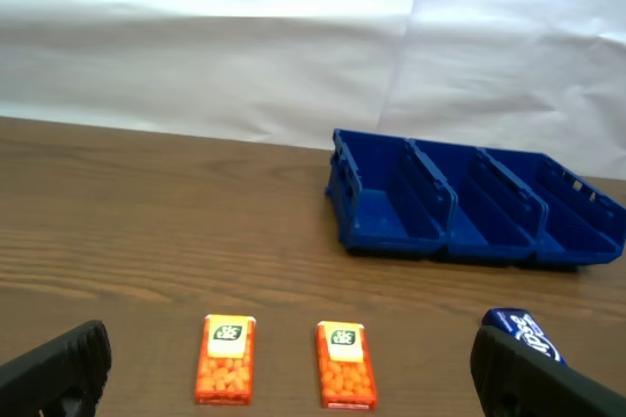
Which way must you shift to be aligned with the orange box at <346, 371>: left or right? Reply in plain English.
The side of the gripper that the orange box at <346, 371> is on is the right.

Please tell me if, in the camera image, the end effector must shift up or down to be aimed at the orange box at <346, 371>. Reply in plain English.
Judging by the wrist camera, the tool tip reaches alignment with the orange box at <346, 371> by moving down.

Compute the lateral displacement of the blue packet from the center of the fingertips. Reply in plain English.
Measured left/right from the fingertips, the blue packet sits 18.1 centimeters to the right.

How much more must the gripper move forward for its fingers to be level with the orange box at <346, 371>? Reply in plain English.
The approach depth from the fingertips to the orange box at <346, 371> is about 11.8 centimeters.

